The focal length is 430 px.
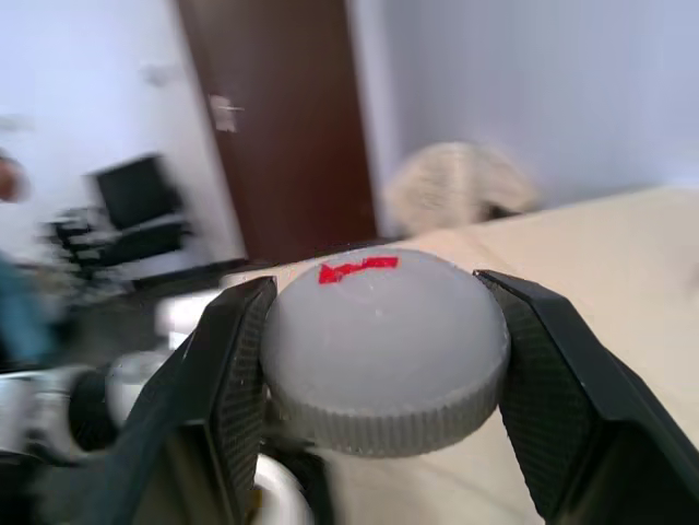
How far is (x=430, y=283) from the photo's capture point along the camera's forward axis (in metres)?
0.087

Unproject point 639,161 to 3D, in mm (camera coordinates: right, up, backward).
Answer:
(553, 187, -810)

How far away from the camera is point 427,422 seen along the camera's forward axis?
69 millimetres

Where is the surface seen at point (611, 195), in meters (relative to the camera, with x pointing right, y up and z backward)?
(0.544, 0.134, -0.882)

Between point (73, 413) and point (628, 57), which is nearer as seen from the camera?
point (73, 413)

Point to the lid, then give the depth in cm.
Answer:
(383, 351), 7.4 cm

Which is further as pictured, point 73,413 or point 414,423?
point 73,413

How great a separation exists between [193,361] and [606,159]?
3.278 feet

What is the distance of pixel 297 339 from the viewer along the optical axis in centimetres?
8.1

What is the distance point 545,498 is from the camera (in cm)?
6.9

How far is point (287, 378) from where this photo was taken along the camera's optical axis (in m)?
0.077

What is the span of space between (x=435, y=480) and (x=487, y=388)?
0.281 m

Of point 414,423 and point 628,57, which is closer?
point 414,423

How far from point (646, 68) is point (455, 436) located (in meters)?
0.936

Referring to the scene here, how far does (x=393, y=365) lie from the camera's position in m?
0.072

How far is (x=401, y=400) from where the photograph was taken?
0.226 ft

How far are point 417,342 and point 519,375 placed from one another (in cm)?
2.0

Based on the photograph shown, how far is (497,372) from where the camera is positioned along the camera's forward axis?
0.244ft
